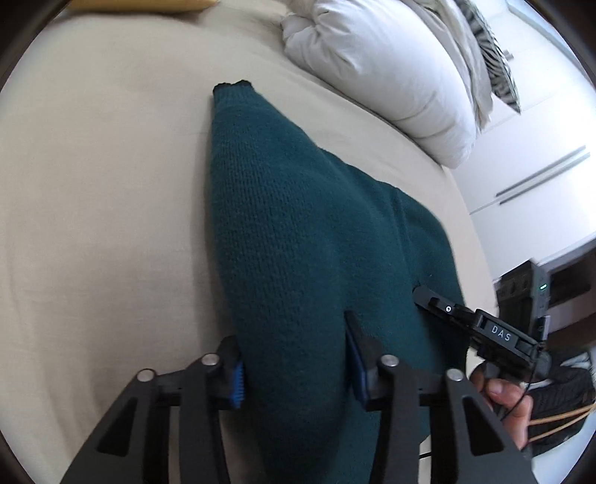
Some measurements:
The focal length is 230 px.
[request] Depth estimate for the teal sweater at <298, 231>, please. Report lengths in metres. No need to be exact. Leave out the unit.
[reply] 0.10
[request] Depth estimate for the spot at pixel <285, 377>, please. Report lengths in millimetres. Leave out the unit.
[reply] 77
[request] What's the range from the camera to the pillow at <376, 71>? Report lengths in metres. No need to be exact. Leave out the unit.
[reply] 0.23
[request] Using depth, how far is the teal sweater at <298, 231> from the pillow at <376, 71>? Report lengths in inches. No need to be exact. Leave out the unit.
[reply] 12
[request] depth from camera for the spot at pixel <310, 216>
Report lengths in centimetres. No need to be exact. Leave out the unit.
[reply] 10
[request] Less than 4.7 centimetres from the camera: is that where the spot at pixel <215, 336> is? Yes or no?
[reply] No.
